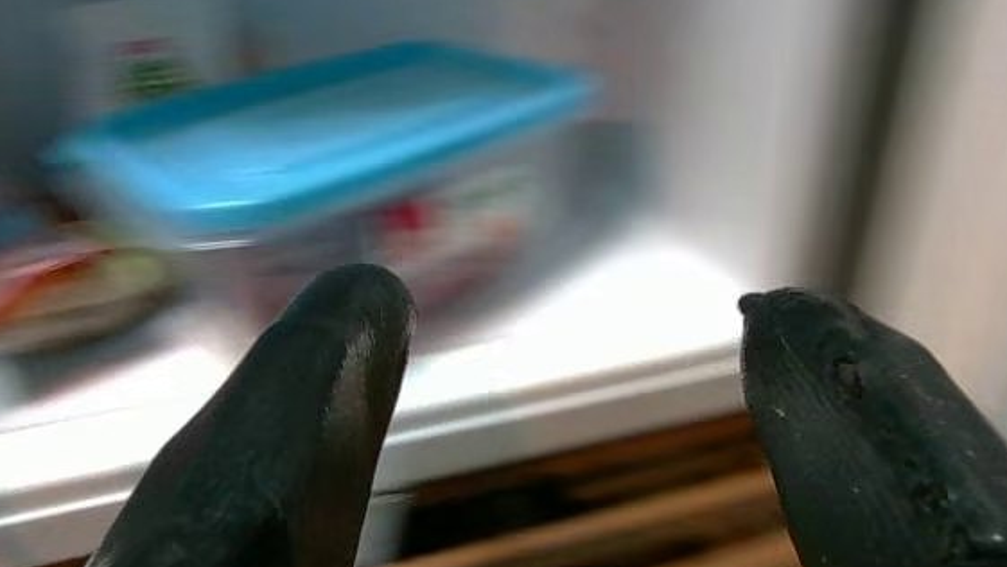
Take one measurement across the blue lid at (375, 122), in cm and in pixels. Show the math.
True span ≈ 18.5 cm
Endpoints: (110, 188), (580, 73)
Span in the image = √((580 - 110)² + (188 - 73)²) = 484 px
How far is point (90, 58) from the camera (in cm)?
31.3
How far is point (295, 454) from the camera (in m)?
0.062
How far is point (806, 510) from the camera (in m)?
0.080
